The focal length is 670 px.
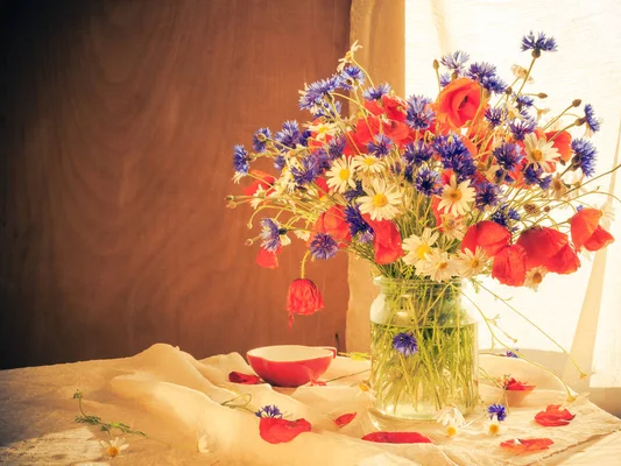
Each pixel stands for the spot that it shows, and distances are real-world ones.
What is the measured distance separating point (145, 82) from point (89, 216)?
0.37 m

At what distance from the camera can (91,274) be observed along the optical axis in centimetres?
175

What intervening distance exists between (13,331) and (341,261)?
0.87 m

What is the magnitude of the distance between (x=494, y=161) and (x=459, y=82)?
11 cm

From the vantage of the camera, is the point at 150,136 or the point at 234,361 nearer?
the point at 234,361

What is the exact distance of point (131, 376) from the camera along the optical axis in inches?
44.3

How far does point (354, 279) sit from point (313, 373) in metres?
0.63

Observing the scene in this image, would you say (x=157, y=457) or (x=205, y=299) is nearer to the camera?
(x=157, y=457)

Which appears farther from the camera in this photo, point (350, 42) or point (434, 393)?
point (350, 42)

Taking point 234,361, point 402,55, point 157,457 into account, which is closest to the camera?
point 157,457

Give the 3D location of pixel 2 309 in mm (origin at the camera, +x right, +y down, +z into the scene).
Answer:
(-776, 193, 1714)

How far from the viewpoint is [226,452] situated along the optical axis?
855 millimetres

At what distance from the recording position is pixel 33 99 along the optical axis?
1.71 meters

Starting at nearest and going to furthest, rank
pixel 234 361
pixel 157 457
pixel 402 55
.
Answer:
pixel 157 457, pixel 234 361, pixel 402 55

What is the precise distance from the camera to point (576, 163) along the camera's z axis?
811 millimetres

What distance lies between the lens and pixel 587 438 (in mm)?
862

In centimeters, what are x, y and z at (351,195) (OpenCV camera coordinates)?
(5, -5, 83)

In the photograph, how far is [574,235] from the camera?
766 mm

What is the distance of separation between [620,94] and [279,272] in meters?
0.94

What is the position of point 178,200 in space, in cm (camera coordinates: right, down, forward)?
(-35, -8, 178)

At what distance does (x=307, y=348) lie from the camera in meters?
1.23

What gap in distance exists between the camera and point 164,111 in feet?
5.79

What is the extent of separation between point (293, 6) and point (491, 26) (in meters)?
0.58
